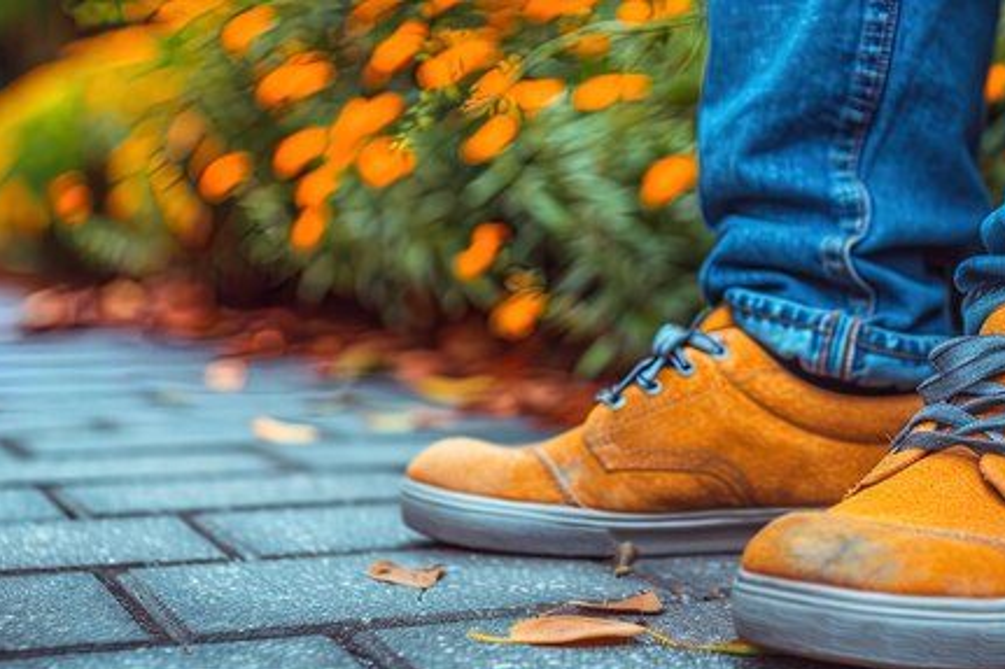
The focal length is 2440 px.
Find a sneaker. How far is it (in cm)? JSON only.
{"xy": [661, 458], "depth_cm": 120.6}
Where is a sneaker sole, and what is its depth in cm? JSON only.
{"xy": [980, 618], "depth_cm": 96.0}
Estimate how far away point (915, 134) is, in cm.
118.5
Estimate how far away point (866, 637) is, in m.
0.952
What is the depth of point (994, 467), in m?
1.008
